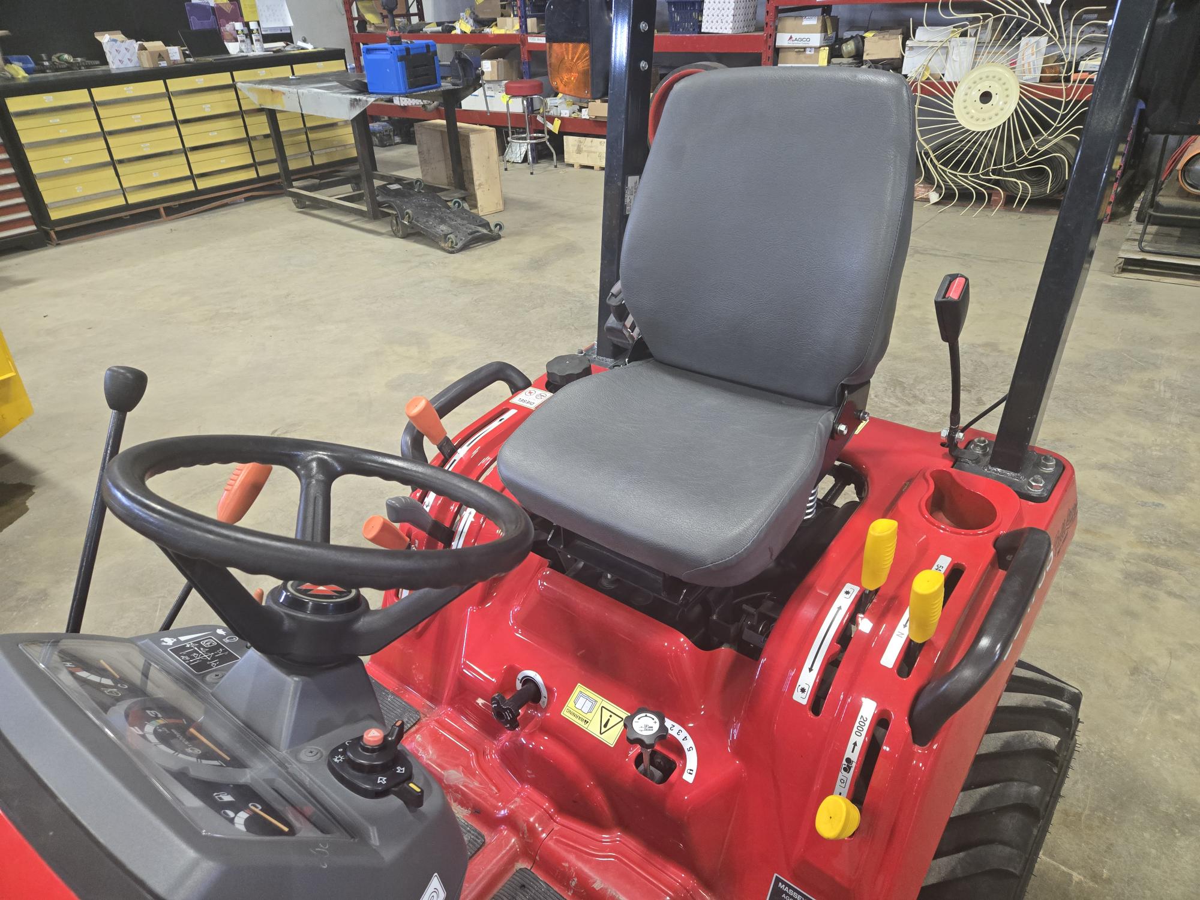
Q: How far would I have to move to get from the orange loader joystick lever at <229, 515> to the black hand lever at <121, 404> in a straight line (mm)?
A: 185mm
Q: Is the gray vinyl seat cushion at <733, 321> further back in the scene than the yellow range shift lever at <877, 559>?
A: yes
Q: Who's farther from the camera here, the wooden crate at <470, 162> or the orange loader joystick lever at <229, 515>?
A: the wooden crate
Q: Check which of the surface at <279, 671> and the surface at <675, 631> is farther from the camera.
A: the surface at <675, 631>
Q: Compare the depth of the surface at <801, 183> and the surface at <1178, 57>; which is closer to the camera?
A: the surface at <1178, 57>
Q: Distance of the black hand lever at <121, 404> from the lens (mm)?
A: 1183mm
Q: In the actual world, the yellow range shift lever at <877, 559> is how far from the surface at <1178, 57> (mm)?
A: 678mm
